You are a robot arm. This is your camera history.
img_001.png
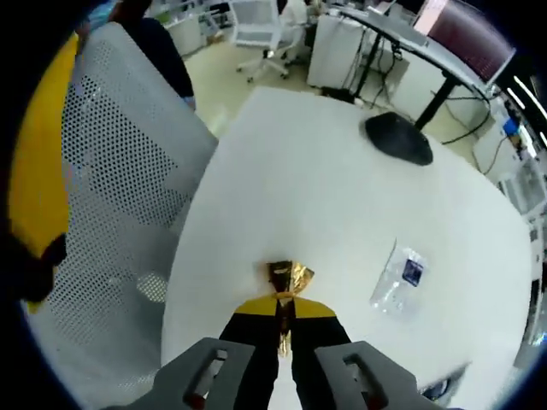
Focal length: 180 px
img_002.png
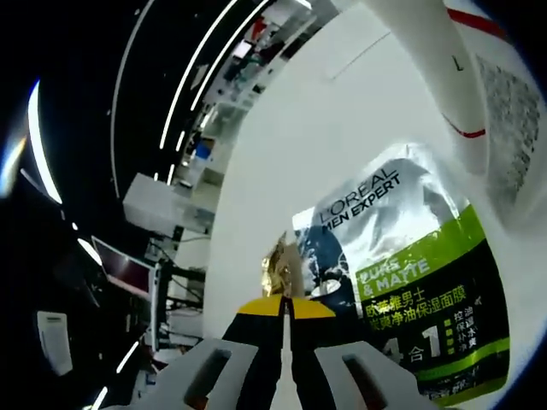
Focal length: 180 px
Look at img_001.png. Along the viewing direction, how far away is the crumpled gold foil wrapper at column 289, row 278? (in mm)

116 mm

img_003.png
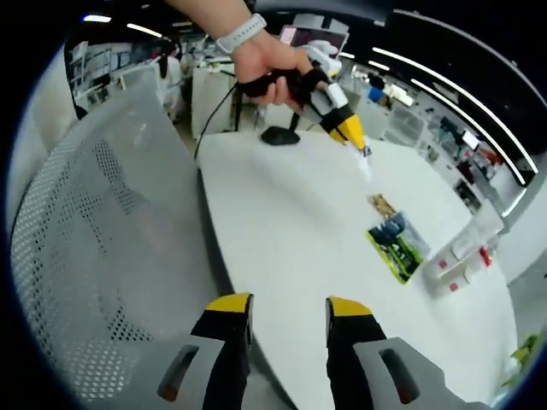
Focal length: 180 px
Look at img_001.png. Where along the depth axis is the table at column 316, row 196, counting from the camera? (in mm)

152 mm

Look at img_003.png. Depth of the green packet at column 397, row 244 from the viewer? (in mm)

290 mm

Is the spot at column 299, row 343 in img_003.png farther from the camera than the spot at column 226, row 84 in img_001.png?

No

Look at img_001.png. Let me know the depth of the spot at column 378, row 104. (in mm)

1281 mm

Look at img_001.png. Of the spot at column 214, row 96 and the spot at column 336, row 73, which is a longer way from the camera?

The spot at column 214, row 96

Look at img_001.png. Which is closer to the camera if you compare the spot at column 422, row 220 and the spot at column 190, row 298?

The spot at column 190, row 298

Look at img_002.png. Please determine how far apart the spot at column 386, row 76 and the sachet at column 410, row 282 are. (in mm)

179 mm

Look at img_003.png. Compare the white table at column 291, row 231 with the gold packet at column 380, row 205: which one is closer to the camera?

The white table

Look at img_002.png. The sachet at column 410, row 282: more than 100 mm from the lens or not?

No

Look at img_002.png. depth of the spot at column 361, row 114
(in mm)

136 mm

